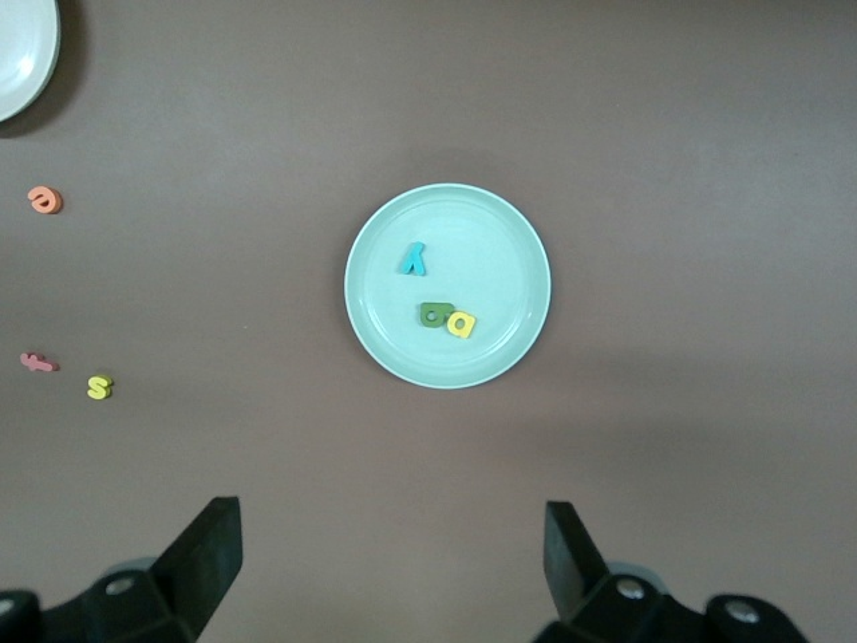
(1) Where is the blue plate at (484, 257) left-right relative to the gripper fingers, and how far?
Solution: 6.6 cm to the right.
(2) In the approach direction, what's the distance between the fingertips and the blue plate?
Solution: 35.9 cm.
